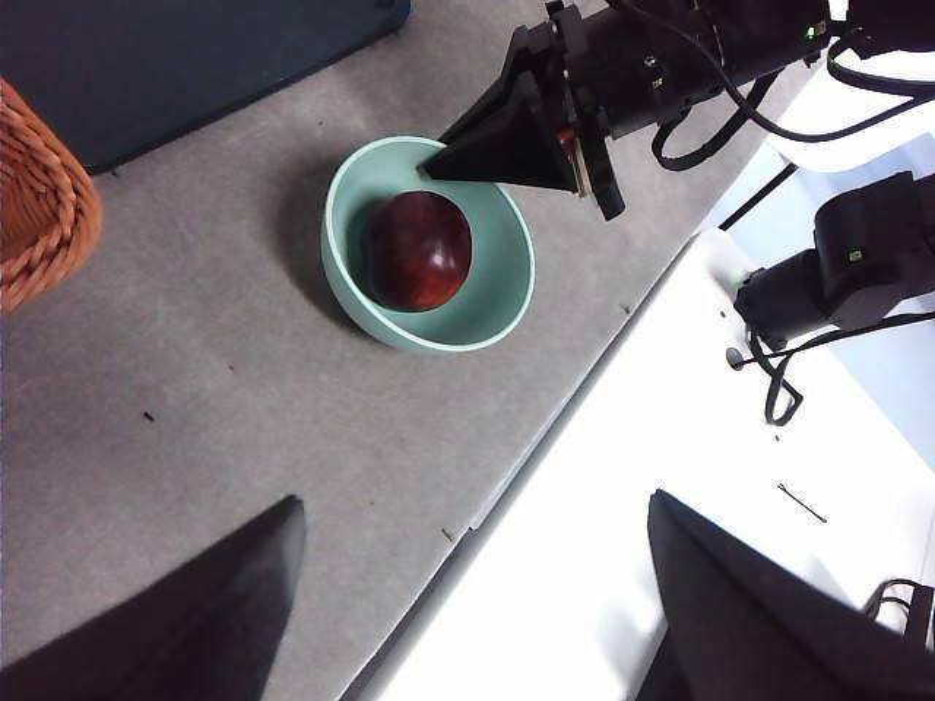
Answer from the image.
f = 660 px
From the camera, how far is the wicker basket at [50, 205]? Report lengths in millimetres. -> 254 millimetres
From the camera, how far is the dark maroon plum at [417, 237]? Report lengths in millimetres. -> 337 millimetres
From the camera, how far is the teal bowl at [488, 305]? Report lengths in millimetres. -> 377 millimetres
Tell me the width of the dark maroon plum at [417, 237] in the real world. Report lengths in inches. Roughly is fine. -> 2 inches
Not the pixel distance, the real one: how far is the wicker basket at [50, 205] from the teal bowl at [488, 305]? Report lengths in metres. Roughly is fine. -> 0.21 metres
